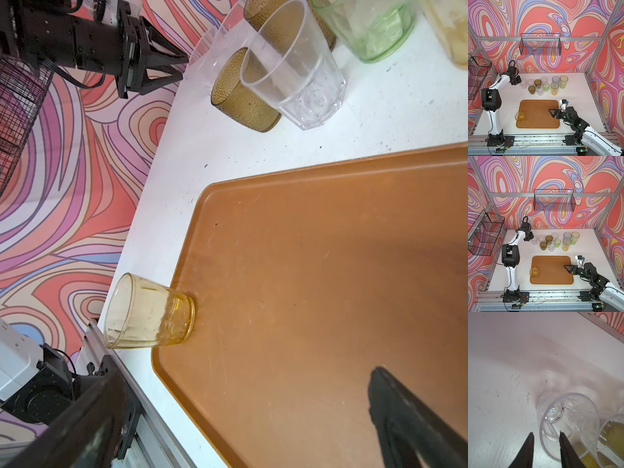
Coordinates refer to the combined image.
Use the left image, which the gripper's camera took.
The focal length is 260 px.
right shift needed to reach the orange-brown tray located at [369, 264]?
yes
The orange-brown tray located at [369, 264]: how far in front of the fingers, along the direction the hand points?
4.3 in
